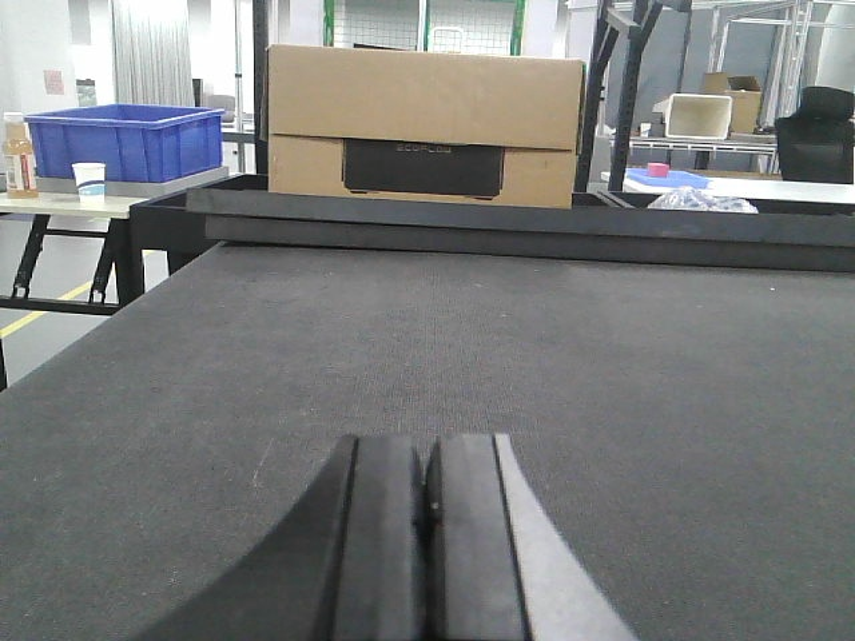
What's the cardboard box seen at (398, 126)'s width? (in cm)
20.3 centimetres

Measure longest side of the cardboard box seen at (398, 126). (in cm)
44.3 centimetres

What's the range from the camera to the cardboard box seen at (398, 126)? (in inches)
37.3 inches

